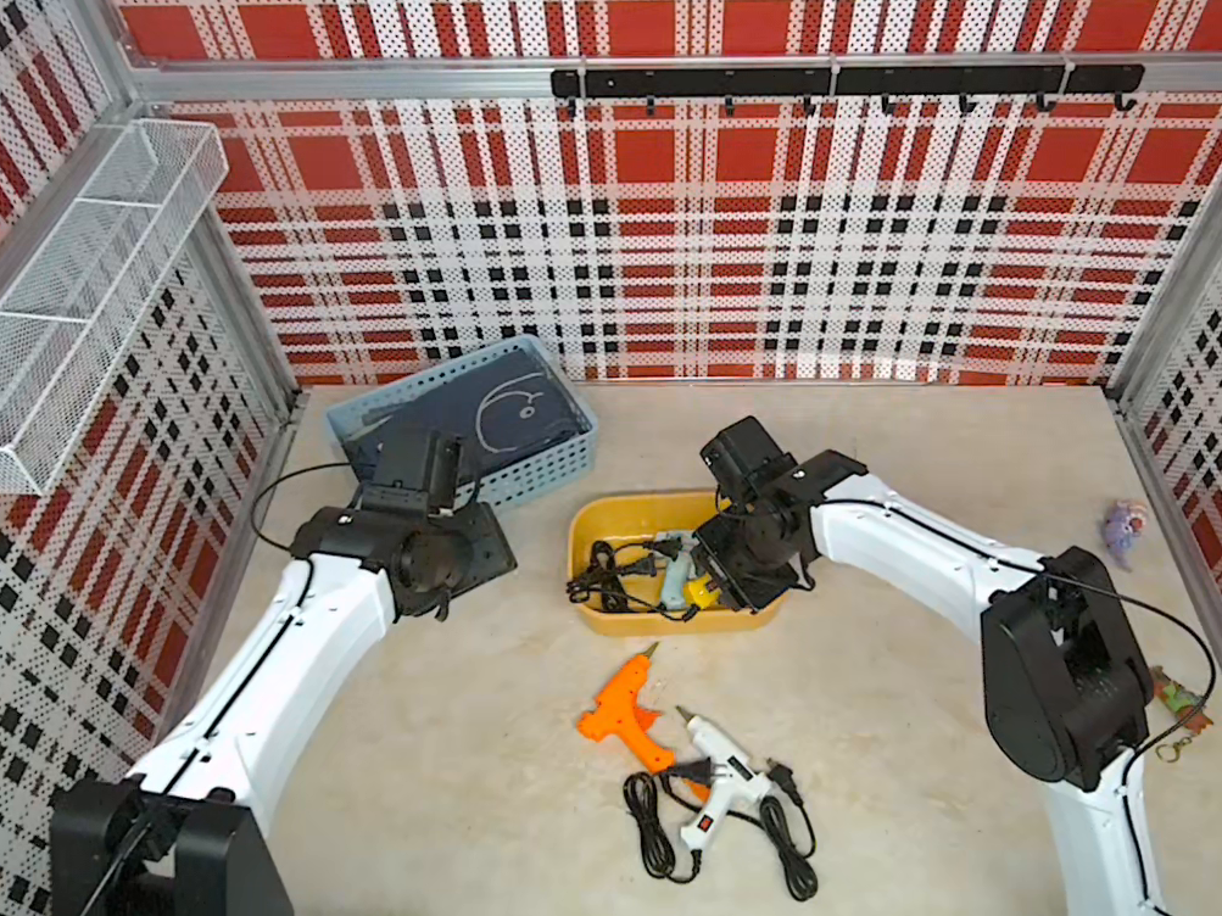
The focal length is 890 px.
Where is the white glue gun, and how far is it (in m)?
(736, 778), 0.870 m
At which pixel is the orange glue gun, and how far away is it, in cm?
(617, 711), 92.6 cm
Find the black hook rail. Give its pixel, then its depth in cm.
(1043, 79), 89.7 cm
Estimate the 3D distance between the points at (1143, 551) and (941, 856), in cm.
45.7
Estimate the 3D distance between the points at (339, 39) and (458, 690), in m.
0.681
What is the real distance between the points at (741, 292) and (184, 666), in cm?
81.5
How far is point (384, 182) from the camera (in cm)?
103.2
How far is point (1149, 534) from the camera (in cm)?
107.6
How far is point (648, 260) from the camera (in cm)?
113.5
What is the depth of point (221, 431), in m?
1.134
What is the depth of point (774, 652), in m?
1.002
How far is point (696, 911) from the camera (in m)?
0.817
